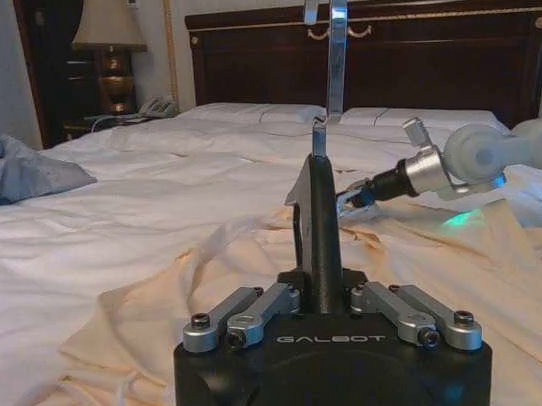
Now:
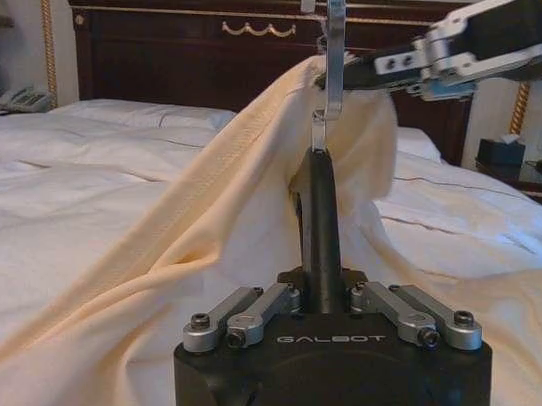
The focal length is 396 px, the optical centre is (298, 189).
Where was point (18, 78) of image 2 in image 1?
[151, 91]
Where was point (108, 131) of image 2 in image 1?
[224, 128]
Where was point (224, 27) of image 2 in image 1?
[309, 34]
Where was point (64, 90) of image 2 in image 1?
[184, 98]
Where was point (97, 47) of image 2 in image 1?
[208, 61]
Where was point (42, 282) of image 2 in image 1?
[206, 214]
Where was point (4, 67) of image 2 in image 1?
[140, 83]
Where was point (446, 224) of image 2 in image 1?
hidden
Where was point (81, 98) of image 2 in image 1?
[197, 103]
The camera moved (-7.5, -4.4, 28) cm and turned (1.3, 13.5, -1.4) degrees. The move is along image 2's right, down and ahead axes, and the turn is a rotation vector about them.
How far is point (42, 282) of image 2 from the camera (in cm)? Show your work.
In image 1: (206, 214)
Lens distortion: small
Corrected for the turn = (206, 214) rotated by (-1.3, -13.5, 1.4) degrees = (99, 222)
Disparity in y = 222 - 282 = -60 px
Pixels from centre = 222 - 189 = 33 px
Depth = (focal length · move down - pixels from centre · move ahead) / disparity = (396 · (-4.4) - 33 · 28) / (-60) = (-1742.4 - 924) / (-60) = -2666.4 / (-60) = 44.4 cm
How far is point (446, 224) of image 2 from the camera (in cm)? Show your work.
In image 1: hidden, so can't triangulate
Estimated depth ≈ 72.3 cm
